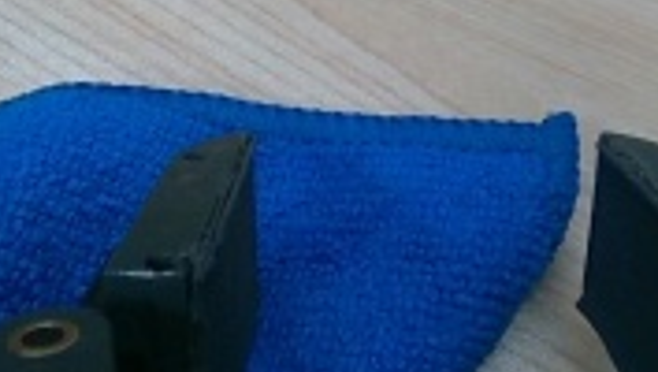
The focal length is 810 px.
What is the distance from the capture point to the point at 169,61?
0.465ft

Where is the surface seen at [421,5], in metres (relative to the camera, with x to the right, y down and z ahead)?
(0.017, -0.032, 0.142)

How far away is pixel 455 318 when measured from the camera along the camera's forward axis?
0.322 ft

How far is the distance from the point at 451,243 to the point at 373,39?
52mm

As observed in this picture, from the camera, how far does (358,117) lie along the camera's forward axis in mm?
131

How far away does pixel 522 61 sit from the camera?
5.37 inches

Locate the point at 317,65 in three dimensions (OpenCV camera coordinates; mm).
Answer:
(-2, -21, 139)

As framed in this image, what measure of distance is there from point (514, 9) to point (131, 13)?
0.07 m

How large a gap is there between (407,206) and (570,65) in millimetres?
51

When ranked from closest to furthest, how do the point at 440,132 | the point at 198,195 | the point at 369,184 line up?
the point at 198,195 → the point at 369,184 → the point at 440,132

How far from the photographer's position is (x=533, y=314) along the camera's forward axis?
0.12 m

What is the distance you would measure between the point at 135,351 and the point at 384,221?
0.04 metres

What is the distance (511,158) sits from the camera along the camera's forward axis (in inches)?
4.64

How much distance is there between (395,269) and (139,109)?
1.47 inches

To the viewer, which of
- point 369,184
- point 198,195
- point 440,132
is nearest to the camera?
point 198,195

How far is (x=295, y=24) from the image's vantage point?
143 millimetres

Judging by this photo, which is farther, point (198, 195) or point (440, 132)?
point (440, 132)

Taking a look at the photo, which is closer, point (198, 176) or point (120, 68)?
point (198, 176)

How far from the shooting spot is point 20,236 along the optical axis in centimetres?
8.6

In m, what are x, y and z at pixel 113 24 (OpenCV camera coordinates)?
(-0.039, -0.029, 0.146)

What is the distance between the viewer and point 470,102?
0.439 feet

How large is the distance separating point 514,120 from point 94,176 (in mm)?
70
